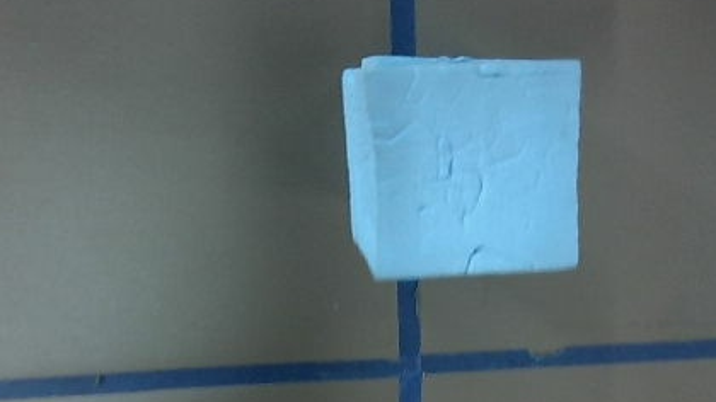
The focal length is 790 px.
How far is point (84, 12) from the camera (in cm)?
30.9
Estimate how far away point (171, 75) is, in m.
0.317
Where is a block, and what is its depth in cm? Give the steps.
Location: (462, 145)
Edges: (461, 58), (461, 275)
Span in pixels = 275 - 58 = 217 px
Actual span ≈ 5.9 cm
Distance from the camera = focal length * actual span / span in pixels = 790 * 5.9 / 217 = 21.5 cm
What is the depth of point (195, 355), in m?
0.348
